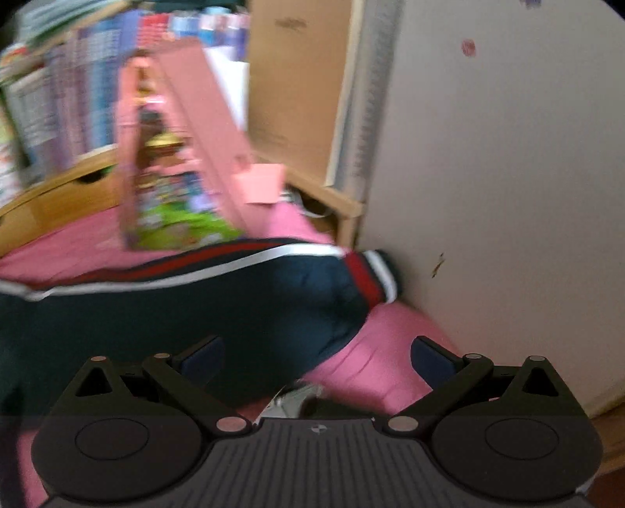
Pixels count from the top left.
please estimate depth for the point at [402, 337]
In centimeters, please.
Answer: Its depth is about 25.2cm.
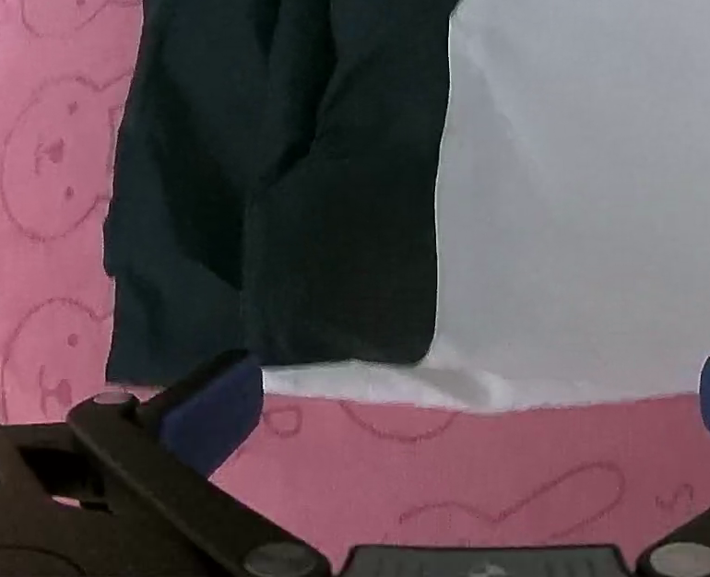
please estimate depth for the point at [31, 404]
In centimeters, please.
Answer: Its depth is about 23.9cm.
